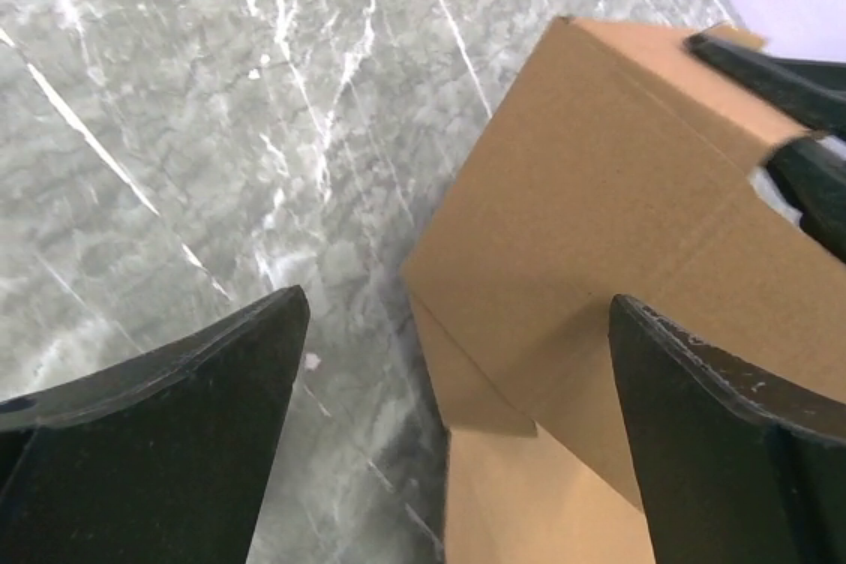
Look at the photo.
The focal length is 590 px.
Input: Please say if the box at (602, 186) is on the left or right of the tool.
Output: To line up with the box at (602, 186), the gripper must shift right.
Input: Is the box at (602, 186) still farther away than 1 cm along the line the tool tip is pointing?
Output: Yes.
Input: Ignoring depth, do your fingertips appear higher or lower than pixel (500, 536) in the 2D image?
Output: In the 2D image, the fingertips appear higher than pixel (500, 536).
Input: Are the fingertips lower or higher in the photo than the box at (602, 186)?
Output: The fingertips are lower in the photo.
